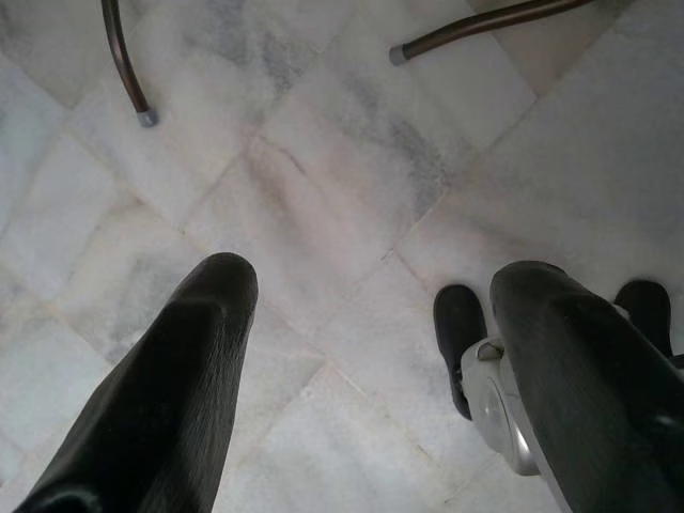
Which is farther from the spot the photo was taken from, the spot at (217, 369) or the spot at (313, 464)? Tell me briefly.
The spot at (313, 464) lies farther out.
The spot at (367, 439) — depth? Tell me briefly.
Roughly 646 mm from the viewpoint.
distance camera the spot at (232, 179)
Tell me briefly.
Maybe 669 mm.
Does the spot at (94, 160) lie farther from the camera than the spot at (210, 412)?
yes
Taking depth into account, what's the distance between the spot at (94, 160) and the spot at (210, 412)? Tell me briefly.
Somewhere around 755 mm.
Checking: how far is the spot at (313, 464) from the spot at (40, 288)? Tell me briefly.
approx 527 mm
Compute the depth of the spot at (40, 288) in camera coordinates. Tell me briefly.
It's roughly 716 mm from the lens.
